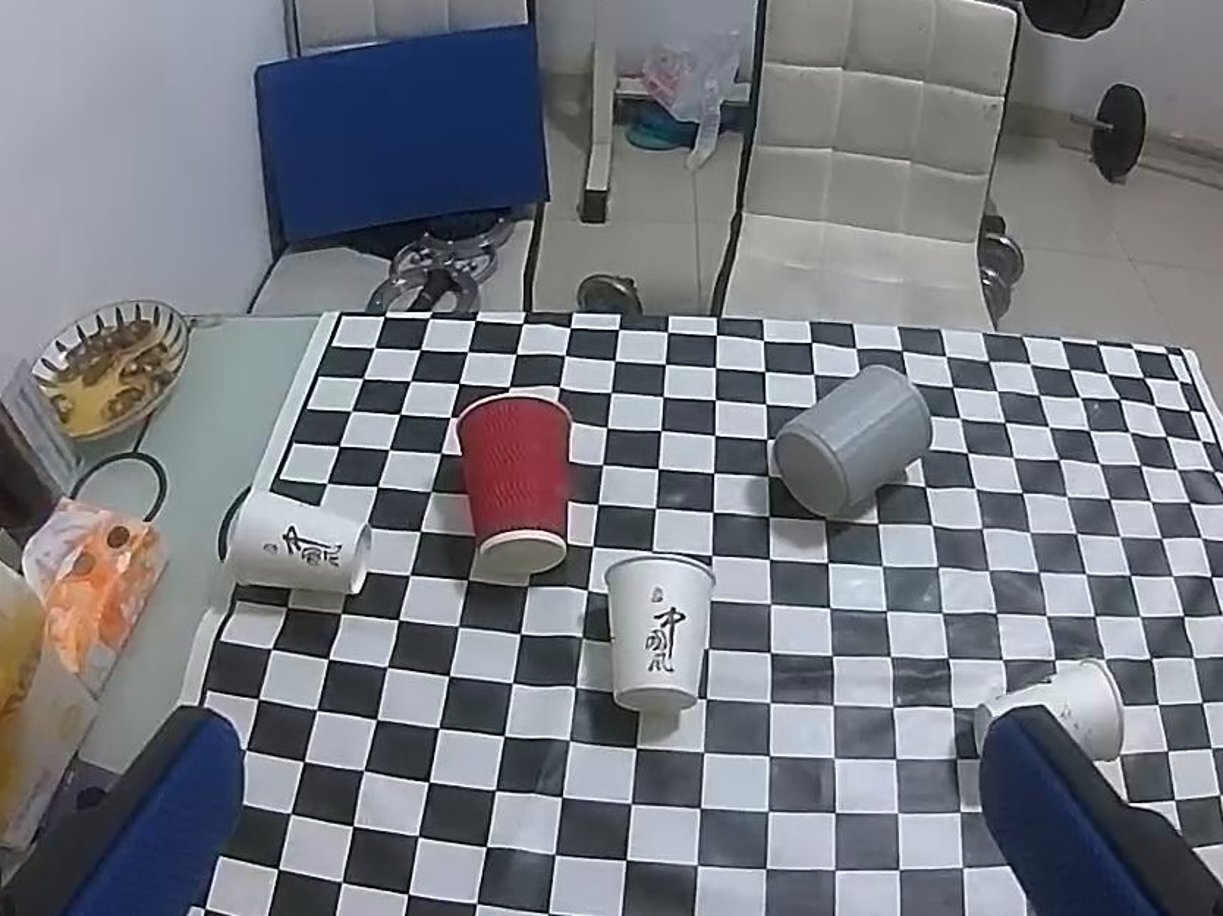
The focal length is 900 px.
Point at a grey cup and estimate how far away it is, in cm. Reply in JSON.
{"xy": [854, 440], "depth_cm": 65.6}
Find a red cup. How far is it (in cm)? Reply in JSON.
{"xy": [513, 484], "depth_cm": 64.2}
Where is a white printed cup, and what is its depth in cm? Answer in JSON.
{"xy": [660, 635], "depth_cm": 57.3}
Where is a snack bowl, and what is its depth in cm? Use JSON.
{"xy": [113, 371], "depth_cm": 79.6}
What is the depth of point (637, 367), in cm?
81.2
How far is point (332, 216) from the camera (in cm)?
139.8
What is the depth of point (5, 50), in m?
0.671
